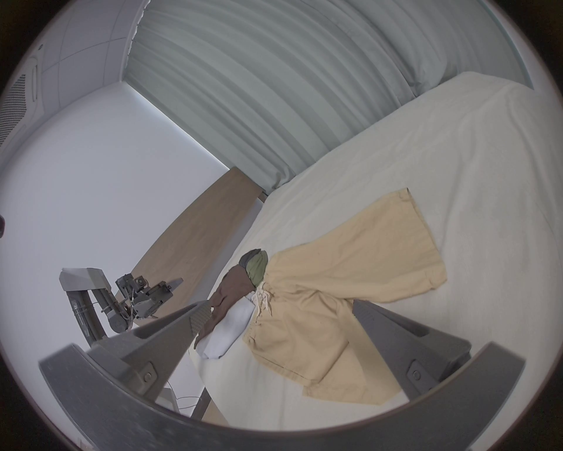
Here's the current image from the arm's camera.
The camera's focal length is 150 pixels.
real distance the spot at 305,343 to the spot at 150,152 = 168.0 centimeters
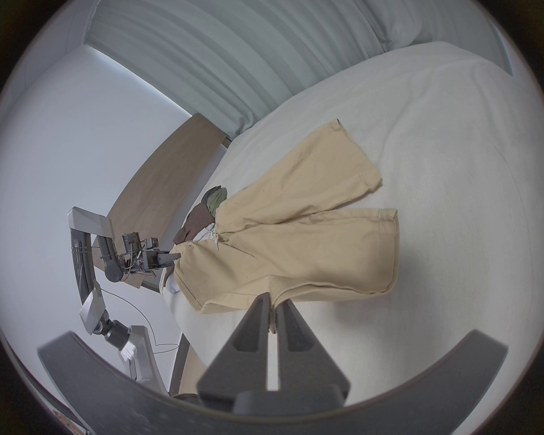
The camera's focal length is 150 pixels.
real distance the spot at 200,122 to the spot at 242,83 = 54.0 centimeters
